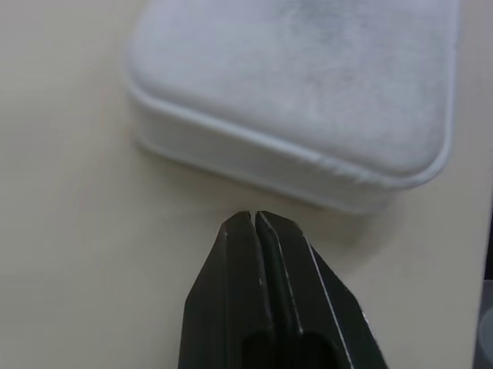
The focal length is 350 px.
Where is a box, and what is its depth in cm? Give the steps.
Location: (304, 80)
Endpoints: (130, 96), (454, 96)
Apparent size = 454 - 130 = 324 px
Actual size ~ 8.2 cm
Depth = focal length * actual size / apparent size = 350 * 8.2 / 324 = 8.9 cm
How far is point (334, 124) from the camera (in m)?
0.08
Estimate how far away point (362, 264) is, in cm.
10.2
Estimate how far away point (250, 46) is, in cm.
8.6
